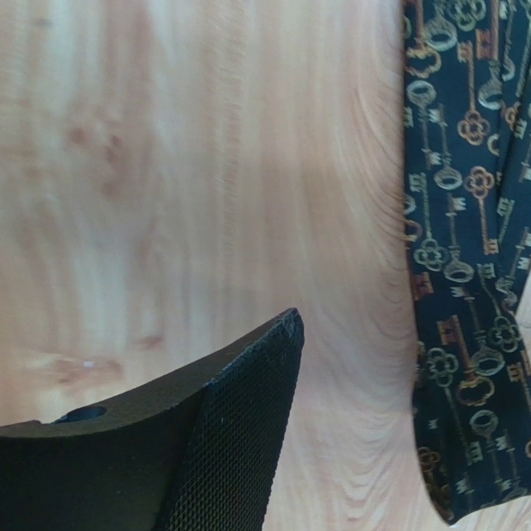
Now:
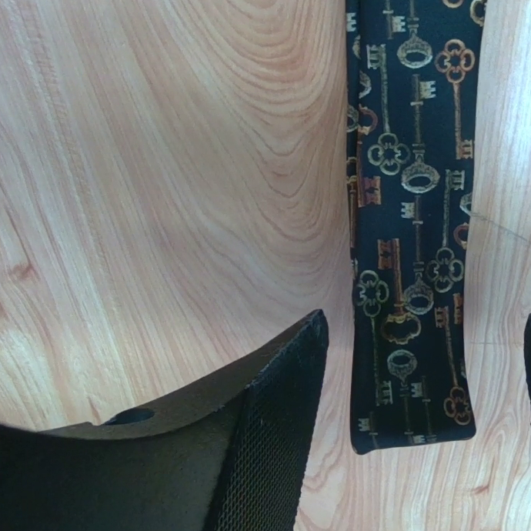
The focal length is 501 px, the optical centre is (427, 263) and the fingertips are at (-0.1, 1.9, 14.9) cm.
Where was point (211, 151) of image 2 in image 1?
[341, 260]
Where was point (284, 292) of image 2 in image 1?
[371, 381]
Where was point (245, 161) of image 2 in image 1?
[367, 272]
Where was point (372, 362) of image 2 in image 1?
[456, 427]
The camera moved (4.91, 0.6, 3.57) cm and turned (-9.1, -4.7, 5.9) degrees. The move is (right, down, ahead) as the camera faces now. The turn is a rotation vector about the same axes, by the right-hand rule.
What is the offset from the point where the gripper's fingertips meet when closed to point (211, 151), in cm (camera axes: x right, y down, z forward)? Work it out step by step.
Match in image 1: (341, 260)
Lens distortion: small
Corrected for the turn = (341, 260) rotated by (9.1, 4.7, -5.9) degrees = (378, 187)
Disparity in x = 378 − 211 = 167 px
Pixels from centre = 378 − 427 = -49 px
Depth = (focal length × move right − pixels from centre × move ahead) ÷ disparity = (501 × 4.91 − (-49) × 3.57) ÷ 167 = (2459.91 − (-174.93)) ÷ 167 = 2634.84 ÷ 167 = 15.8 cm
Right of the camera = (x − centre x) × depth ÷ focal length = (211 − 427) × 15.8 ÷ 501 = -6.8 cm
Down from the camera = (y − centre y) × depth ÷ focal length = (151 − 263) × 15.8 ÷ 501 = -3.5 cm
From the fingertips = (right, down, depth) − fingertips = (-6.8, -3.5, 15.8) − (-0.1, 1.9, 14.9) = (-6.7, -5.4, 0.9) cm
If I closed now, would that point be between the fingertips? no
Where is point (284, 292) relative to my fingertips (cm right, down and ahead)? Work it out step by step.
Match in image 1: (371, 381)
Lens distortion: small
Corrected for the turn = (371, 381) rotated by (9.1, 4.7, -5.9) degrees = (421, 302)
Disparity in x = 421 − 284 = 137 px
Pixels from centre = 421 − 427 = -6 px
Depth = (focal length × move right − pixels from centre × move ahead) ÷ disparity = (501 × 4.91 − (-6) × 3.57) ÷ 137 = (2459.91 − (-21.42)) ÷ 137 = 2481.33 ÷ 137 = 18.1 cm
Right of the camera = (x − centre x) × depth ÷ focal length = (284 − 427) × 18.1 ÷ 501 = -5.2 cm
Down from the camera = (y − centre y) × depth ÷ focal length = (292 − 263) × 18.1 ÷ 501 = 1.0 cm
From the fingertips = (right, down, depth) − fingertips = (-5.2, 1.0, 18.1) − (-0.1, 1.9, 14.9) = (-5.1, -0.9, 3.2) cm
If I closed now, would that point be between the fingertips? no
